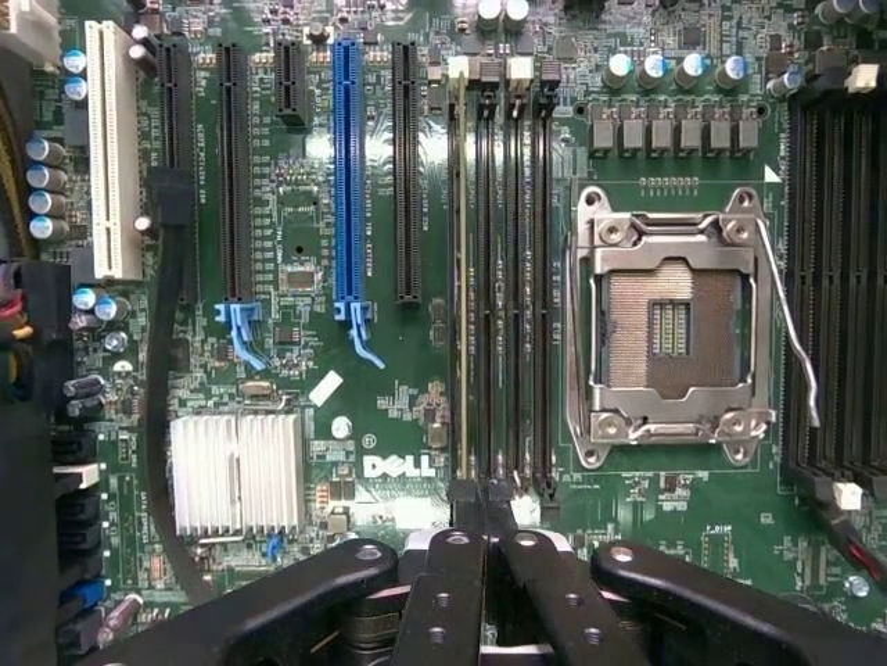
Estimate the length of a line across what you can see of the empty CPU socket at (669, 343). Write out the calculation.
Real size ≈ 8.3 cm
Endpoints: (669, 212), (669, 443)
Size in pixels = 443 − 212 = 231 px
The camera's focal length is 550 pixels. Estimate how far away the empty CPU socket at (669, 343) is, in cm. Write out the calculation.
Distance = focal length × real size / size in pixels = 550 × 8.3 / 231 = 19.8 cm
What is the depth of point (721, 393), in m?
0.20
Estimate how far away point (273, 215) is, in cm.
19.8
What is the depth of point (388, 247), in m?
0.20
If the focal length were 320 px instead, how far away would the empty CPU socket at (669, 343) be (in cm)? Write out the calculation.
Distance = focal length × real size / size in pixels = 320 × 8.3 / 231 = 11.5 cm
